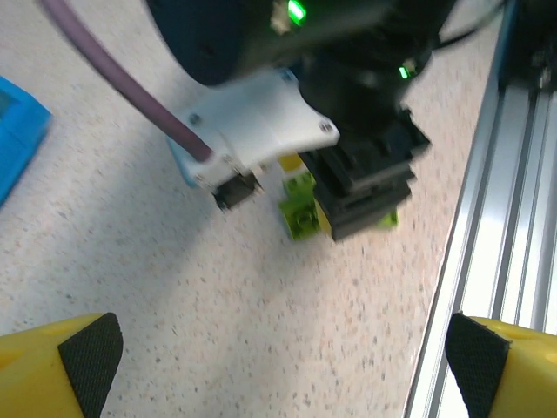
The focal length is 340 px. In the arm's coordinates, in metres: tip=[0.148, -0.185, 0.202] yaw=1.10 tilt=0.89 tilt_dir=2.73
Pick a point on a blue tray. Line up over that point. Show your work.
Blue tray: at (23, 117)
Where the gripper would land: (302, 350)
Offset right in the image: about -0.268 m
Offset up in the image: about 0.206 m
Image right, in the arm's axes = (cos(yaw), sin(yaw)) = (cos(1.10), sin(1.10)) = (0.454, 0.891)
Image up, in the arm's axes = (-sin(yaw), cos(yaw)) = (-0.891, 0.454)
Move = offset right * image right + offset up * image up = -0.268 * (0.454, 0.891) + 0.206 * (-0.891, 0.454) = (-0.305, -0.145) m
New position = tip + move = (0.148, -0.185) + (-0.305, -0.145) = (-0.157, -0.330) m
Length of the move = sqrt((-0.305)^2 + (-0.145)^2) = 0.338 m
Lined up before the move (within 0.02 m)? 0.338 >= 0.02, so no
